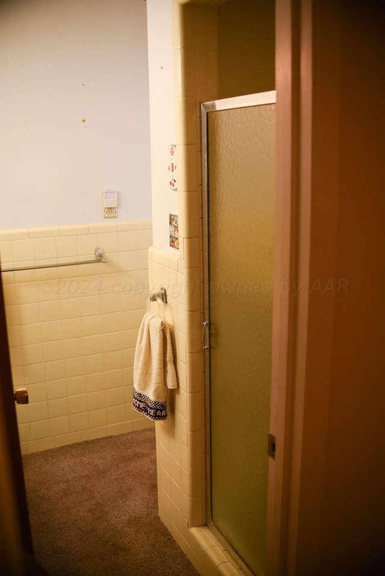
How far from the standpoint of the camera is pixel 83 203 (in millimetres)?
3068

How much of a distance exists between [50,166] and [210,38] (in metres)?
1.35

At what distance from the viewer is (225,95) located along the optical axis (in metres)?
1.99

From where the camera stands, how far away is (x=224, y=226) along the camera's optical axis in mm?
1908

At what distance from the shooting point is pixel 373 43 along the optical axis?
1.04m

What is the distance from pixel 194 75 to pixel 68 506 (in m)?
2.07

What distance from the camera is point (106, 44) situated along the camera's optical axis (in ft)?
9.71

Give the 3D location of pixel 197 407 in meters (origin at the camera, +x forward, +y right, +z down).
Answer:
(2.14, 0.02, 0.47)

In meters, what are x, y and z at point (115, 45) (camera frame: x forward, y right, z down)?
(2.98, -0.42, -1.34)

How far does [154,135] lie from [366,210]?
4.28 feet

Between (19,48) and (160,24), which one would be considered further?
(19,48)

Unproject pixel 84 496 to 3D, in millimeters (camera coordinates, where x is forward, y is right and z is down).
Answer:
(2748, -547, 1058)

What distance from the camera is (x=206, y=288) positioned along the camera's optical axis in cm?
205

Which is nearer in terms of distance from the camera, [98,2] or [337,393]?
[337,393]

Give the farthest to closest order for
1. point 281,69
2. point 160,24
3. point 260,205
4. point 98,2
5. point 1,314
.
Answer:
point 98,2, point 160,24, point 260,205, point 281,69, point 1,314

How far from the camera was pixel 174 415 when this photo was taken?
228 centimetres

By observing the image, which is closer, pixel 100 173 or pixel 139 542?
pixel 139 542

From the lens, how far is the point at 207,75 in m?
1.94

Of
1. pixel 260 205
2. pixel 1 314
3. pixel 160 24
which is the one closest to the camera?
pixel 1 314

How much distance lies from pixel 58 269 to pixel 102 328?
45 centimetres

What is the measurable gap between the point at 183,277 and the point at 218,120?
0.58 metres

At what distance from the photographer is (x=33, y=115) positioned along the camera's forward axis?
2877mm

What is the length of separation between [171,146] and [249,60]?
43cm
